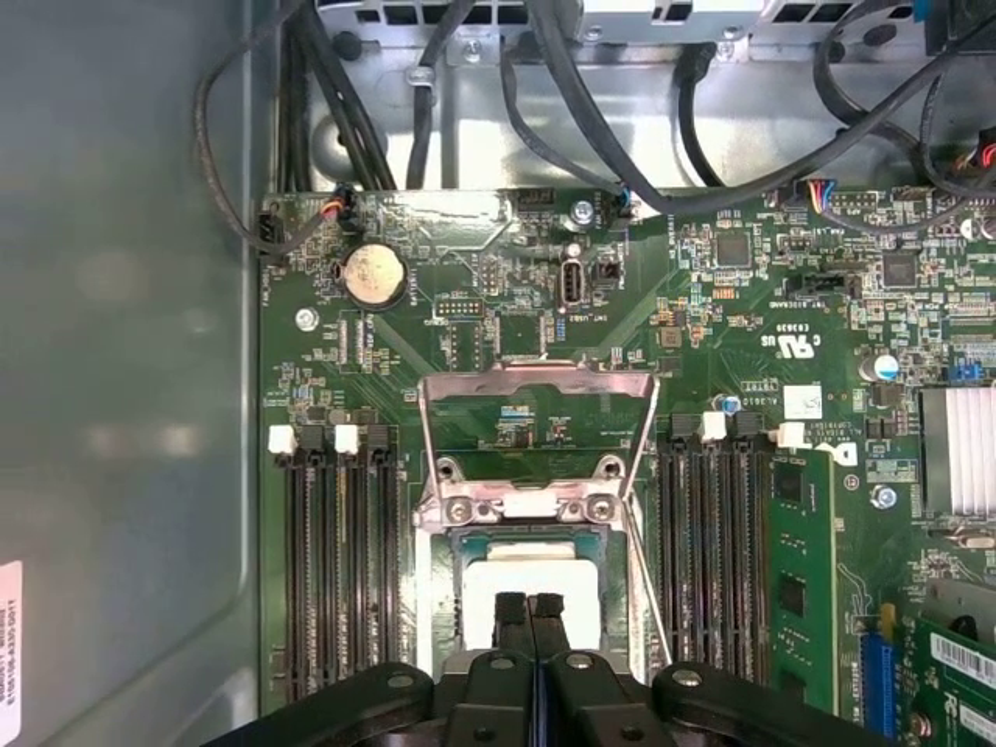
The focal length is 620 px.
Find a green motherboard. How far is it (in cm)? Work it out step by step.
Position in the image: (786, 338)
Endpoints: (261, 453), (944, 471)
Size in pixels = sqrt((944 - 261)^2 + (471 - 453)^2) = 683 px
Physical size ≈ 22.6 cm
Distance = focal length * physical size / size in pixels = 620 * 22.6 / 683 = 20.5 cm
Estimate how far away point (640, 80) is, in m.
0.228
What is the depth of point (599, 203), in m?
0.212
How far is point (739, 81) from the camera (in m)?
0.229
